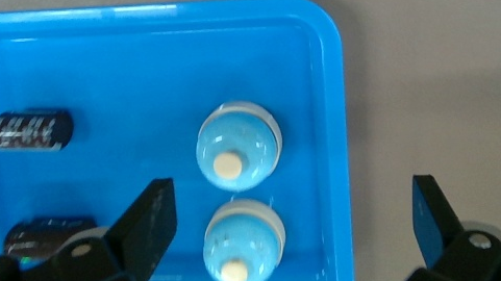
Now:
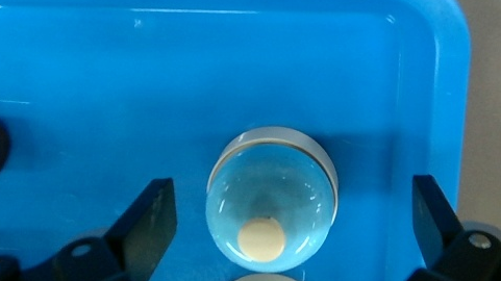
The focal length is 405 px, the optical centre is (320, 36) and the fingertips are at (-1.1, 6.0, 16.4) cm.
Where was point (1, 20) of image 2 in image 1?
[61, 47]
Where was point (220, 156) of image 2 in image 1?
[206, 121]
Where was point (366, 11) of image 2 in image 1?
[285, 26]
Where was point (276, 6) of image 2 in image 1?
[232, 26]
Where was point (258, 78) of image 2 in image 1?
[227, 70]
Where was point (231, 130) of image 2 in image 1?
[213, 104]
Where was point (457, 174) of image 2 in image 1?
[344, 124]
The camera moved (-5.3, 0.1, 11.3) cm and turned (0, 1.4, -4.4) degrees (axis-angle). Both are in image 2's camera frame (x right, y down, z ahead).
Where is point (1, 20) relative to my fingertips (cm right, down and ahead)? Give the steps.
Same point in image 1: (61, 47)
Lens distortion: small
Without the rotation = (61, 47) rotated by (0, -1.4, 4.4) degrees = (47, 27)
Parallax in x = 47 − 1 = 46 px
Pixels from centre = 47 − 320 = -273 px
Depth = (focal length × move right − pixels from centre × move ahead) ÷ parallax = (405 × (-5.3) − (-273) × 11.3) ÷ 46 = (-2146.5 − (-3084.9)) ÷ 46 = 938.4 ÷ 46 = 20.4 cm
Right of the camera ≈ -16.3 cm
Down from the camera ≈ -0.8 cm
Offset = (right, down, depth) − fingertips = (-16.3, -0.8, 20.4) − (-1.1, 6.0, 16.4) = (-15.2, -6.8, 4.0) cm
Between the fingers? no
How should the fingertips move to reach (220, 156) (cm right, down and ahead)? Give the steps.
Same point in image 1: (206, 121)
Lens distortion: small
Without the rotation = (206, 121) rotated by (0, -1.4, 4.4) degrees = (189, 112)
Parallax in y = 112 − 156 = -44 px
Pixels from centre = 112 − 36 = 76 px
Depth = (focal length × move down − pixels from centre × move ahead) ÷ parallax = (405 × 0.1 − 76 × 11.3) ÷ (-44) = (40.5 − 858.8) ÷ (-44) = -818.3 ÷ (-44) = 18.6 cm
Right of the camera = (x − centre x) × depth ÷ focal length = (220 − 320) × 18.6 ÷ 405 = -4.6 cm
Down from the camera = (y − centre y) × depth ÷ focal length = (156 − 36) × 18.6 ÷ 405 = 5.5 cm
Offset = (right, down, depth) − fingertips = (-4.6, 5.5, 18.6) − (-1.1, 6.0, 16.4) = (-3.5, -0.5, 2.2) cm
Between the fingers? no
